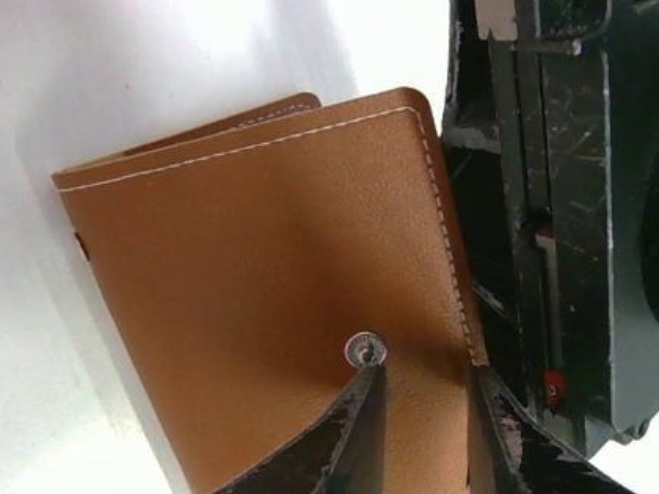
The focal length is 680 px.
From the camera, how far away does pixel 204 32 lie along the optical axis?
0.579 ft

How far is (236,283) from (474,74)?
63 millimetres

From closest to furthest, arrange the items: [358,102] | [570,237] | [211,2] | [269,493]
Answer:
1. [269,493]
2. [570,237]
3. [358,102]
4. [211,2]

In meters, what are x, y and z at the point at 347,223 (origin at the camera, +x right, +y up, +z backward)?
(0.004, 0.005, -0.138)

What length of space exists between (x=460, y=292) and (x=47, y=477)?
97 millimetres

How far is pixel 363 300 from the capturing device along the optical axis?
0.142m

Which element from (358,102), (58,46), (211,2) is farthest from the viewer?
(211,2)

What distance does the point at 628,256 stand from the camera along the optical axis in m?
0.108

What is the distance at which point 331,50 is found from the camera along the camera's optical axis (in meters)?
0.201

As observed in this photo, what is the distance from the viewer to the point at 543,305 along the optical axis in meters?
0.121

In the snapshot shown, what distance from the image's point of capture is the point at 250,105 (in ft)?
0.604

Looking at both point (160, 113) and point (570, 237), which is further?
point (160, 113)

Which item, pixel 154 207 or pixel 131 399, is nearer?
pixel 154 207

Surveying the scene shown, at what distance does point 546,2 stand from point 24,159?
109 mm

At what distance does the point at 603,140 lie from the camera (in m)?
0.099

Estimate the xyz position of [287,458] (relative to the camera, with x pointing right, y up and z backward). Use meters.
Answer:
(-0.005, -0.029, -0.092)

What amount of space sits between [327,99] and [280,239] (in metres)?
0.073

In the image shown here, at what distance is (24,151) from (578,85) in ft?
0.366

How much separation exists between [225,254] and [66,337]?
42mm

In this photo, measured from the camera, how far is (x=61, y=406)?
0.505ft

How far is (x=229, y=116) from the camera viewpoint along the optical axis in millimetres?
178

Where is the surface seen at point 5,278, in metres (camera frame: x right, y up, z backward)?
(-0.065, -0.007, -0.148)

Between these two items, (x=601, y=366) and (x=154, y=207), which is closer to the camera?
(x=601, y=366)
